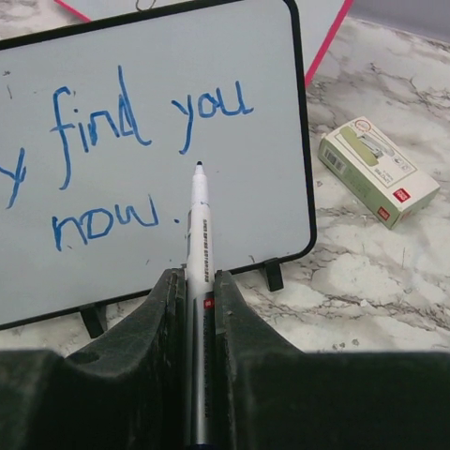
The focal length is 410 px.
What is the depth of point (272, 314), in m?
0.364
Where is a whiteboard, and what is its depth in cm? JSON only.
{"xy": [39, 133], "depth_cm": 27.9}
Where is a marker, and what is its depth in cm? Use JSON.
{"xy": [199, 323], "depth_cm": 12.2}
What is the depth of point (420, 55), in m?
0.527
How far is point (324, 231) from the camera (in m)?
0.403
